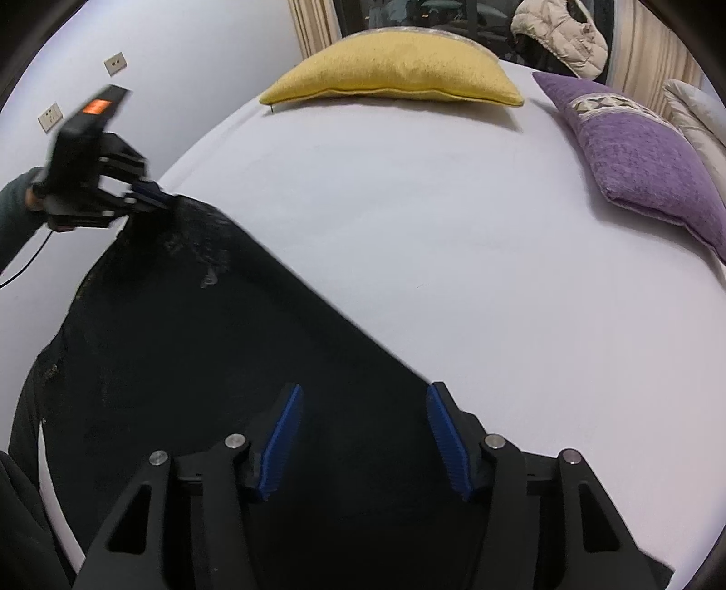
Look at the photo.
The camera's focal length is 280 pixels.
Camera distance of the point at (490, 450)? Approximately 0.070 metres.
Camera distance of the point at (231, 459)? Approximately 0.065 metres.
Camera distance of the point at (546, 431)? Approximately 0.177 metres.
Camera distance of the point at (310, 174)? Approximately 0.351 metres.
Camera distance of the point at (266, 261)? Approximately 0.221 metres.
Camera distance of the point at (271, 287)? Approximately 0.208 metres.
